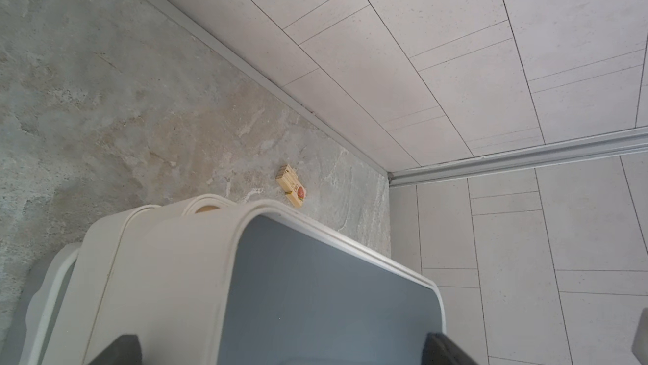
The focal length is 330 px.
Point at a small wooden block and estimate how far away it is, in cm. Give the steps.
Location: (291, 186)
Edge pixels: (281, 168), (303, 204)
Span in pixels = sqrt((303 - 281)**2 + (204 - 168)**2) = 42 px
Actual span ~ 6.8 cm
Distance = focal length * actual span / span in pixels = 330 * 6.8 / 42 = 53.4 cm
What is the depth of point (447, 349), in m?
0.084
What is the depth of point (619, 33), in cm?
41.9
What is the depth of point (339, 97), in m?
0.598
